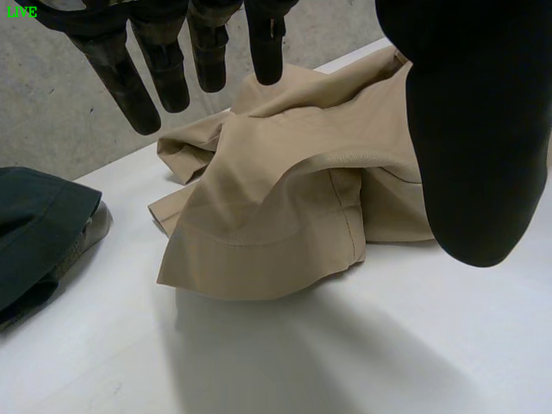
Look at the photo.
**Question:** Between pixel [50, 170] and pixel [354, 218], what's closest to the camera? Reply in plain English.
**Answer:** Pixel [354, 218] is closest.

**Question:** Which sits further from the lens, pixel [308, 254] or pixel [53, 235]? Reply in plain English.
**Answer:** Pixel [53, 235] is further.

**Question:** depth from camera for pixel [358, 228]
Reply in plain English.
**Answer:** About 199 mm.

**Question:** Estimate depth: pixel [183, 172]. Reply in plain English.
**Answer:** I'd say 422 mm.

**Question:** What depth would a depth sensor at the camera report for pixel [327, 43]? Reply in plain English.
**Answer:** Depth: 778 mm.

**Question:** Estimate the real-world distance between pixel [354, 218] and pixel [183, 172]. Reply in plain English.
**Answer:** I'd say 280 mm.

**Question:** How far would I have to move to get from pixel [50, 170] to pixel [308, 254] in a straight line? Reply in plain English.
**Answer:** approx 655 mm

